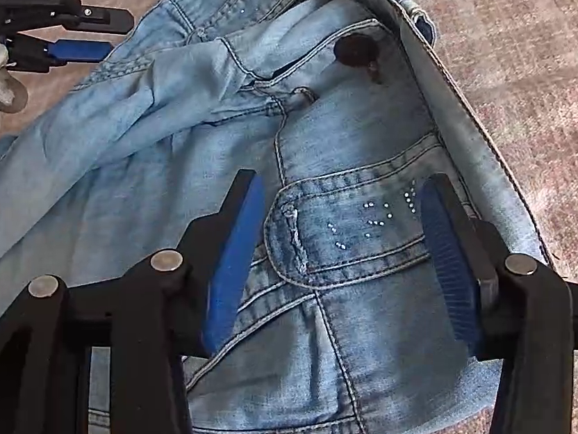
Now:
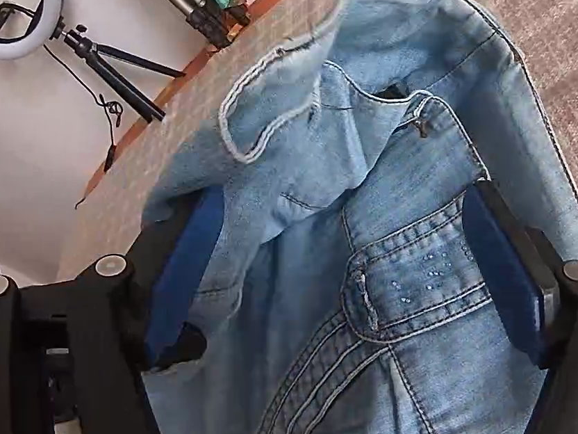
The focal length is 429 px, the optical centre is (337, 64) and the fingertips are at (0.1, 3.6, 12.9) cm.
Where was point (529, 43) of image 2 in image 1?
[498, 37]
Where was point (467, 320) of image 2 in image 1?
[404, 275]
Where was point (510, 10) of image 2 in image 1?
[484, 3]
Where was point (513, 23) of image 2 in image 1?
[485, 15]
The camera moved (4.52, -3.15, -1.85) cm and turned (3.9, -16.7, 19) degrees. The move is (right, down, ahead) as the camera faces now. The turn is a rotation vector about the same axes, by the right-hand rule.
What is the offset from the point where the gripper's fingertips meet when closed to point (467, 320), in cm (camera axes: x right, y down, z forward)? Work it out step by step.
Match in image 1: (404, 275)
Lens distortion: large, but it has little effect on this depth
With the camera's turn undone = (404, 275) rotated by (-3.9, 16.7, -19) degrees = (631, 279)
Parallax in x = 631 − 467 = 164 px
Pixels from centre = 631 − 337 = 294 px
Depth = (focal length × move right − pixels from centre × move ahead) / parallax = (429 × 4.52 − 294 × (-1.85)) / 164 = (1939.08 − (-543.9)) / 164 = 2482.98 / 164 = 15.1 cm
Right of the camera ≈ 5.4 cm
Down from the camera ≈ 10.7 cm
Offset = (right, down, depth) − fingertips = (5.4, 10.7, 15.1) − (0.1, 3.6, 12.9) = (5.3, 7.1, 2.2) cm
Would the fingertips close on that exact spot? no
